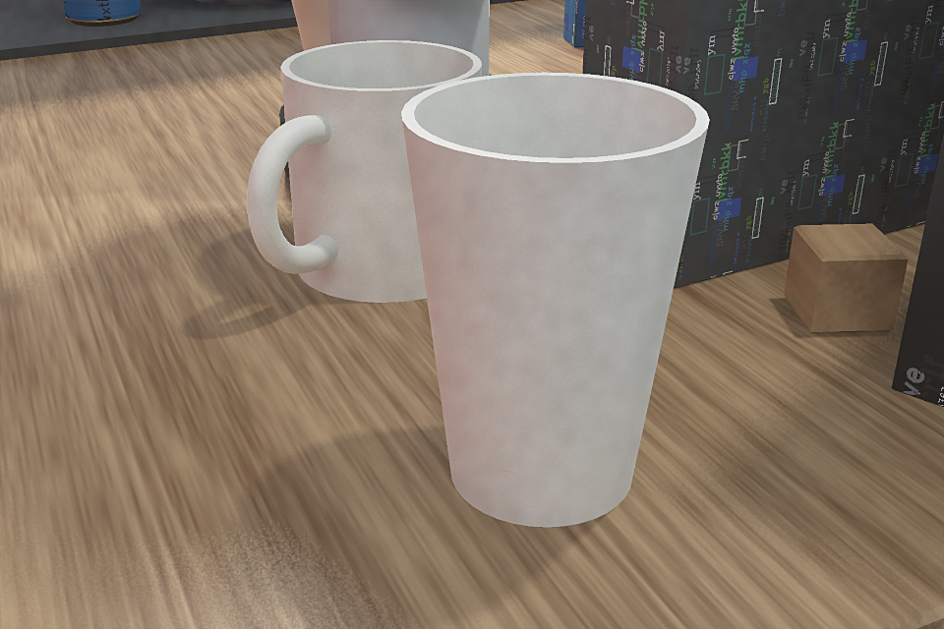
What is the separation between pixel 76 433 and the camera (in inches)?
12.93

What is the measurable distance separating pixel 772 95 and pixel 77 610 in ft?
0.953

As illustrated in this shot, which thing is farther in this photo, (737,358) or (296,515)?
(737,358)

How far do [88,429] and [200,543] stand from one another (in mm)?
70

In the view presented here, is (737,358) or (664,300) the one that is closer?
(664,300)

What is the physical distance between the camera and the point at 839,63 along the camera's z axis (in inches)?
16.16

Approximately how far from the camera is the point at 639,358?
270 mm

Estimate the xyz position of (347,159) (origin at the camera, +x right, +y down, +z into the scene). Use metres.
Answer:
(-0.044, -0.054, 0.383)

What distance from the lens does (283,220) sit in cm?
47.8

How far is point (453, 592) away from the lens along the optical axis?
0.267 meters

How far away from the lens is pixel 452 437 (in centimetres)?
29.2

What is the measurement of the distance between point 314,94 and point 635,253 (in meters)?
0.170

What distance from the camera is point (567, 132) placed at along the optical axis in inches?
11.76

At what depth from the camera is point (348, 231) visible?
0.396m

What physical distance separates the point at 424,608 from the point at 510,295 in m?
0.078

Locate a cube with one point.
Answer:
(845, 278)

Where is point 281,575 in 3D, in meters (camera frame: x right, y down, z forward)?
(-0.047, 0.065, 0.272)

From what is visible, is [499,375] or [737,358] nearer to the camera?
[499,375]
